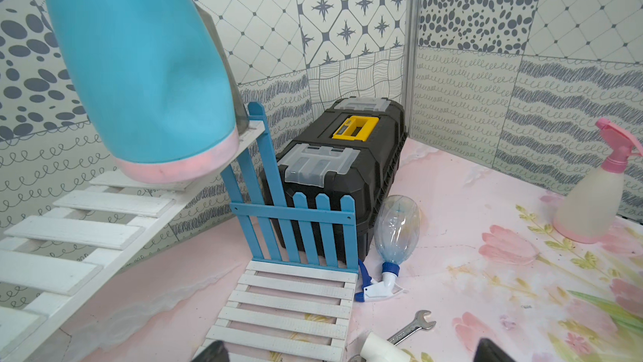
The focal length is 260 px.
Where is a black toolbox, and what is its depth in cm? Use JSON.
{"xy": [352, 164], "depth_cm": 41.9}
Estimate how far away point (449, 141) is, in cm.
88.7
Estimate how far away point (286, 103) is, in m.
0.642
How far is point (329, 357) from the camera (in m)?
0.356
